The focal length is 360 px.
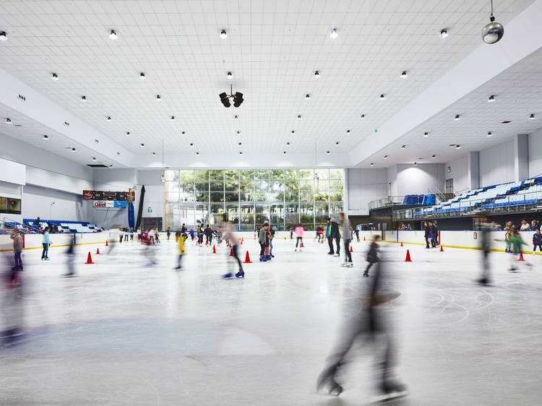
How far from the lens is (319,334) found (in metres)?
3.91

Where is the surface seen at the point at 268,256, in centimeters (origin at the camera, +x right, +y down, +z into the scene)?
(-9, 189, 1273)

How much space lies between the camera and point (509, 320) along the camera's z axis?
4426mm

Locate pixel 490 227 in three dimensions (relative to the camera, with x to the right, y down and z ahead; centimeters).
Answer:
(417, 47, 690)

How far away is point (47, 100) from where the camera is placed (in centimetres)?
1955

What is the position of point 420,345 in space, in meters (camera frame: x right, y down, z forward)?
(1.47, 1.40, 3.55)

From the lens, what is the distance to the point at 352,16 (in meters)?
11.9

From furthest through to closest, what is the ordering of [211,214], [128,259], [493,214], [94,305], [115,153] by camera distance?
[211,214]
[115,153]
[493,214]
[128,259]
[94,305]

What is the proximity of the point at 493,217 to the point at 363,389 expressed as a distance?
21.2m

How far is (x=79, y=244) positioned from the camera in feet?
80.3

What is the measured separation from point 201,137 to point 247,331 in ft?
84.7

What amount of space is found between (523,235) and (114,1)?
16586mm

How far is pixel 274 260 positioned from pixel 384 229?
30.9ft

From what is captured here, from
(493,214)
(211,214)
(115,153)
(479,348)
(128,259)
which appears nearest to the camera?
(479,348)

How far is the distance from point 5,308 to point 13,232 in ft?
17.6

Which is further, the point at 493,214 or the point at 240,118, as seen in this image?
the point at 240,118

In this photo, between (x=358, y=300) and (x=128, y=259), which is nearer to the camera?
(x=358, y=300)

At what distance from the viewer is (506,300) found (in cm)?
556

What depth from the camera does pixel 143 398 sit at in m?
2.46

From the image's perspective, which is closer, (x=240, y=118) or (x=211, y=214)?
(x=240, y=118)

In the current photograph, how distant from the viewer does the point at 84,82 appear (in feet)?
56.7

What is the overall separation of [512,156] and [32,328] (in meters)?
28.6

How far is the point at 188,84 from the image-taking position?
17641mm
